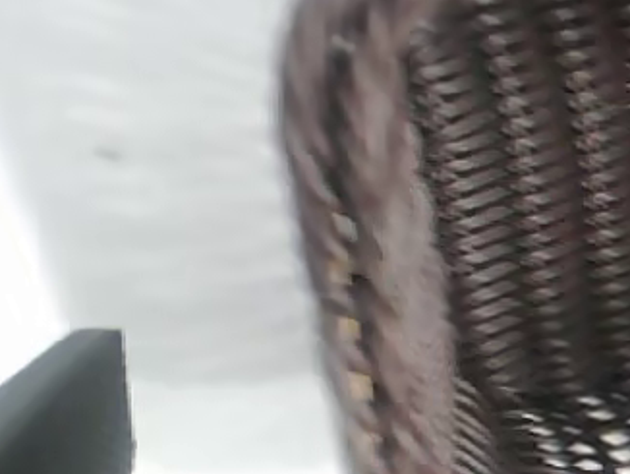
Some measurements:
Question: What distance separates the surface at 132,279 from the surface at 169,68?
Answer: About 6.0 centimetres apart.

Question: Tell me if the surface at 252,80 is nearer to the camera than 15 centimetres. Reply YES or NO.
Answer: NO

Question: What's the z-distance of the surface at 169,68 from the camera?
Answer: Roughly 27.4 centimetres.

